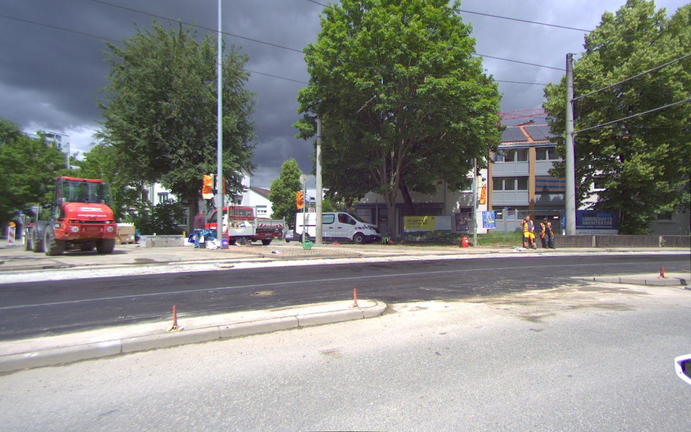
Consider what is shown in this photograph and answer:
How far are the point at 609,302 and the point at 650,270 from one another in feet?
16.4

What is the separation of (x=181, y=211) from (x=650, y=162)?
40063 mm

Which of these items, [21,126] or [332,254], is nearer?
[332,254]

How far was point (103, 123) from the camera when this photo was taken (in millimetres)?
30841

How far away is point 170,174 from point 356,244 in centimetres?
2103

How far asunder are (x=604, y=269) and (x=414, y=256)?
220 inches

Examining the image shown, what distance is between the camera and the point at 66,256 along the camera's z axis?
11.2 meters

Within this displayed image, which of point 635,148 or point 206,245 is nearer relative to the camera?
point 206,245

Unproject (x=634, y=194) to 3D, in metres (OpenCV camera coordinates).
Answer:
(20.58, -1.69, 25.49)

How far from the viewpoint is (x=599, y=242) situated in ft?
60.4

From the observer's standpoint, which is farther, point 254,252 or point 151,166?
point 151,166

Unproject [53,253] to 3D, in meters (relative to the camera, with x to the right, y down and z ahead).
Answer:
(-10.03, 1.14, 12.06)

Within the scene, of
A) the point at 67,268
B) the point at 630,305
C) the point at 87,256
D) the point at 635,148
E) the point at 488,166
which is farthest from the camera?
the point at 488,166

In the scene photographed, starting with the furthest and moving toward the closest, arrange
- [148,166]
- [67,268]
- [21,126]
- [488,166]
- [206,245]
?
[21,126] → [488,166] → [148,166] → [206,245] → [67,268]

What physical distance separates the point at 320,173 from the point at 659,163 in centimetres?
2183

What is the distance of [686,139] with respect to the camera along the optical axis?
67.5 feet

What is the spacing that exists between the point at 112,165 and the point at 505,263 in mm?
34508

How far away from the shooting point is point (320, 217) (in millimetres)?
19479

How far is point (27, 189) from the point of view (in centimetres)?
4079

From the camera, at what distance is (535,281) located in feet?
27.0

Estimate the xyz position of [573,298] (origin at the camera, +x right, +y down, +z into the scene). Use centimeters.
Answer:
(413, 140, 650)

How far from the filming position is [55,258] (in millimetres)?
10664

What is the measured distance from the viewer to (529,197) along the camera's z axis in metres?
32.3
